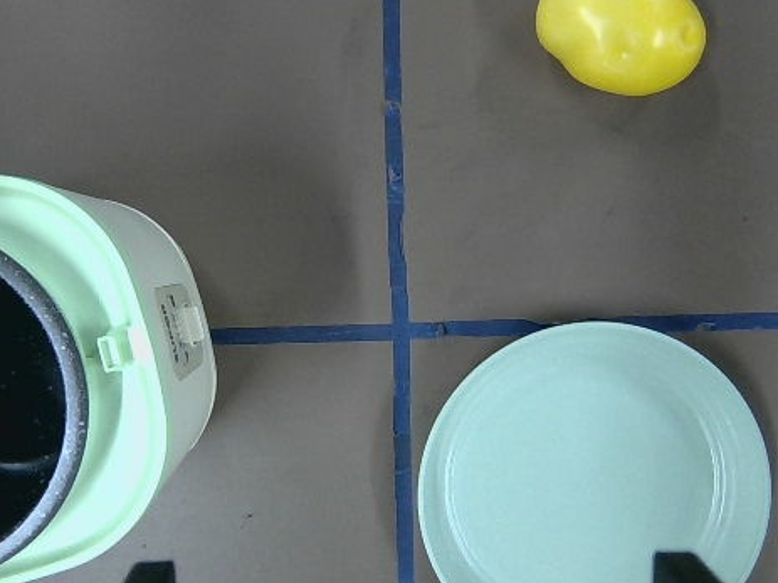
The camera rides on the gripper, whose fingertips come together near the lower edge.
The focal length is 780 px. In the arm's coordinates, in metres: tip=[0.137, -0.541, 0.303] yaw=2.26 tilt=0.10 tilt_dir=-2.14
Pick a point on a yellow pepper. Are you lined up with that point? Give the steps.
Yellow pepper: pixel (614, 17)
Spot straight below the gripper: (390, 388)
Error right in the image ≈ 0.119 m
Error up in the image ≈ 0.200 m
Image right, in the arm's axes = (cos(yaw), sin(yaw)) = (cos(2.26), sin(2.26)) = (-0.636, 0.772)
Image up, in the arm's axes = (-sin(yaw), cos(yaw)) = (-0.772, -0.636)
Move = error right * image right + error up * image up = 0.119 * (-0.636, 0.772) + 0.200 * (-0.772, -0.636) = (-0.230, -0.035) m
Target = tip + move = (0.137, -0.541) + (-0.230, -0.035) = (-0.093, -0.576) m
Distance to move = sqrt((-0.230)^2 + (-0.035)^2) = 0.233 m
Lined up (within 0.02 m)? 0.233 >= 0.02, so no
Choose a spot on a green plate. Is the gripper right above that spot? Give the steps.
Green plate: pixel (595, 449)
Spot straight below the gripper: (390, 388)
Error right in the image ≈ 0.122 m
Error up in the image ≈ -0.038 m
Image right, in the arm's axes = (cos(yaw), sin(yaw)) = (cos(2.26), sin(2.26)) = (-0.636, 0.772)
Image up, in the arm's axes = (-sin(yaw), cos(yaw)) = (-0.772, -0.636)
Move = error right * image right + error up * image up = 0.122 * (-0.636, 0.772) + (-0.038) * (-0.772, -0.636) = (-0.048, 0.118) m
Target = tip + move = (0.137, -0.541) + (-0.048, 0.118) = (0.089, -0.423) m
Distance to move = sqrt((-0.048)^2 + 0.118^2) = 0.127 m
Lined up (within 0.02 m)? 0.127 >= 0.02, so no
